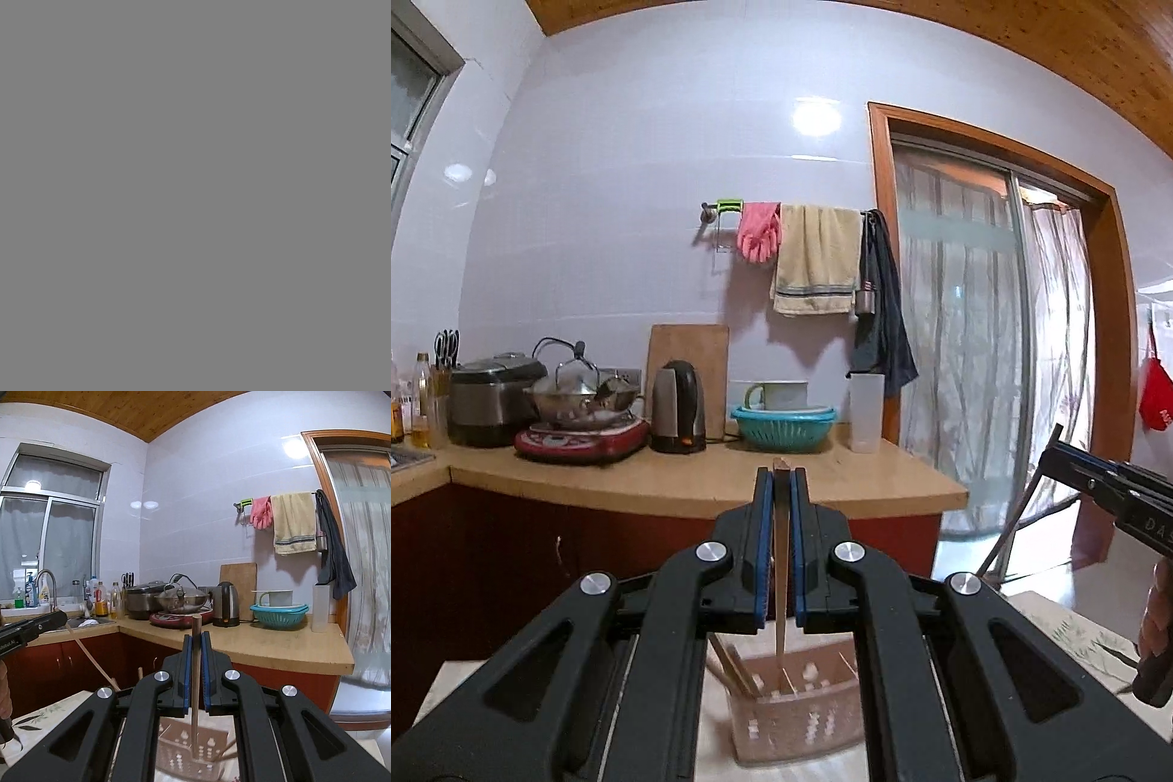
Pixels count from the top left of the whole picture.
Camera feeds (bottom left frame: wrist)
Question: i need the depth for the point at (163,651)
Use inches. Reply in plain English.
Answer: Close to 30.7 inches.

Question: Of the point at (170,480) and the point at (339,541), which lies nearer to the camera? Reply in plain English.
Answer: The point at (339,541) sits closer.

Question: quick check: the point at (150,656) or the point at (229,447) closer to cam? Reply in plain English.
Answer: I'd say the point at (150,656).

